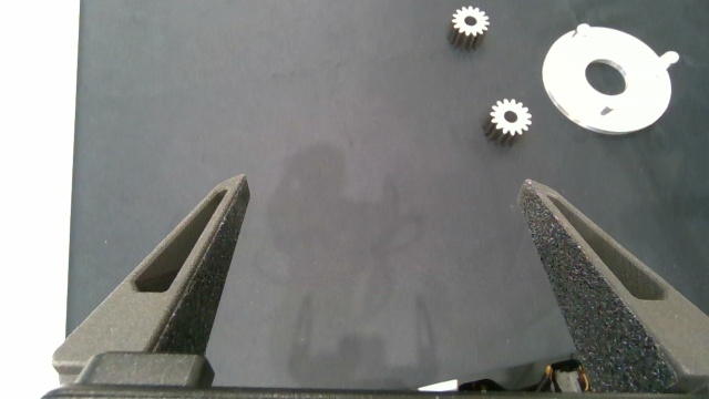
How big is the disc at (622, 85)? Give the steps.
Physical span ~ 14.2 cm
Edges: (544, 60), (669, 101)
Span in pixels = sqrt((669 - 544)**2 + (101 - 60)**2) = 132 px
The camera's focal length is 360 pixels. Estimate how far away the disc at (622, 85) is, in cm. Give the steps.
Depth = focal length * physical span / span in pixels = 360 * 14.2 / 132 = 38.7 cm
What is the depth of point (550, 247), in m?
0.106
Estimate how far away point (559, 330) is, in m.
0.330
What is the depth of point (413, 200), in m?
0.368
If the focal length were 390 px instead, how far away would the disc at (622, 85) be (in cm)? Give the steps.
Depth = focal length * physical span / span in pixels = 390 * 14.2 / 132 = 42.0 cm
